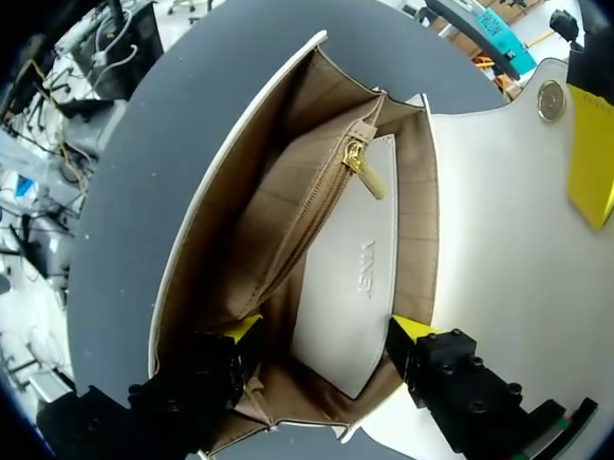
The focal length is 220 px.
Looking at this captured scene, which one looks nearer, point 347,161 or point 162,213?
point 347,161

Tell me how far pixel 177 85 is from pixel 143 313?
0.231 m

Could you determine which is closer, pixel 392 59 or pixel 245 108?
pixel 245 108

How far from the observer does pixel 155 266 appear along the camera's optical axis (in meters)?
0.158

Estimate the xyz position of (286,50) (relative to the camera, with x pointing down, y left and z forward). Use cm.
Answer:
(-22.4, 3.1, 21.2)

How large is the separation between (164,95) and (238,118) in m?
0.100

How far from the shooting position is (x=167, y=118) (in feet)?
0.567

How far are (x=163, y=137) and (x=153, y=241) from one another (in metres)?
0.098

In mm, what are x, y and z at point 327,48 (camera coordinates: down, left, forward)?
(-245, -20, 226)

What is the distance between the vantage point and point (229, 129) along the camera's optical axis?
0.186 meters

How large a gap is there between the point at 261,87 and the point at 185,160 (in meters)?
0.109

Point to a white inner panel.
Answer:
(347, 280)

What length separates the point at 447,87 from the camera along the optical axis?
10.92 inches

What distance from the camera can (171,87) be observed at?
17.6 centimetres

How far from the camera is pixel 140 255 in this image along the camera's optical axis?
0.508ft

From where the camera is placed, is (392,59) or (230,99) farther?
(392,59)

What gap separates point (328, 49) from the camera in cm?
22.6

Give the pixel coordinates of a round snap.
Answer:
(550, 100)

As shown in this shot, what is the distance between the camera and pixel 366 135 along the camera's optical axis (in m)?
0.082
